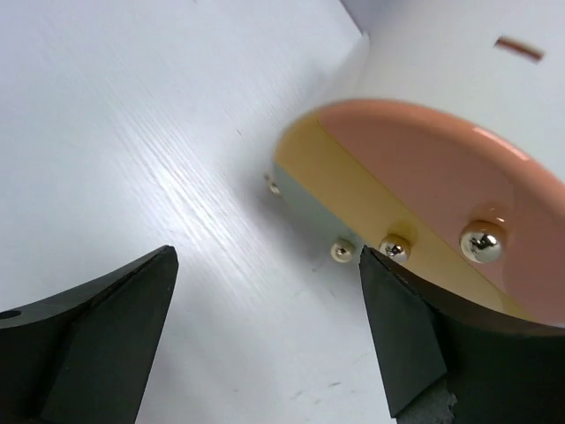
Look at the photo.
Please tell me the depth of pixel 89,20 as seen from the camera. Roughly is fine. -> 32 centimeters
Please tell me the depth of pixel 457,332 as seen from the camera. Roughly is fine. -> 7 centimeters
Please tell me the depth of pixel 474,124 as seen from the camera. Roughly is fine. -> 14 centimeters
Please tell me the depth of pixel 547,69 as seen from the camera. Roughly is fine. -> 16 centimeters
